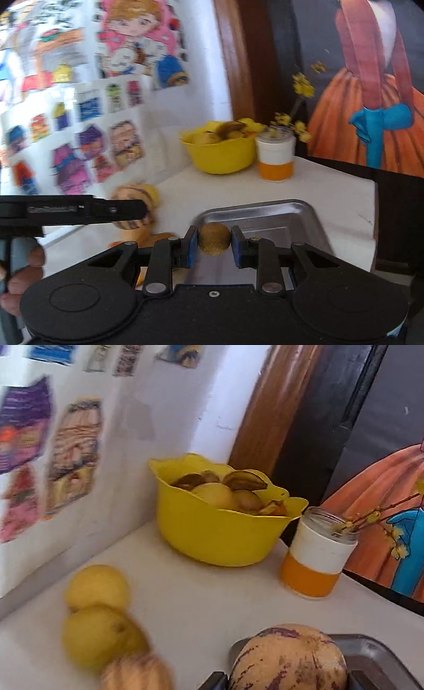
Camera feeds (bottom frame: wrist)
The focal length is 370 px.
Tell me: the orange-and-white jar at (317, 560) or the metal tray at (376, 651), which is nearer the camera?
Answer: The metal tray.
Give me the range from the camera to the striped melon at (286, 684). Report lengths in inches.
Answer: 4.6 inches.
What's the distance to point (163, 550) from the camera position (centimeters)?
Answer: 46.5 centimeters.
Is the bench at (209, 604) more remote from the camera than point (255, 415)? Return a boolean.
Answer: False
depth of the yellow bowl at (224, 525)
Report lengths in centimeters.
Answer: 40.4 centimeters.
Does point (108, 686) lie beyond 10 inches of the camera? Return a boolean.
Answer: False
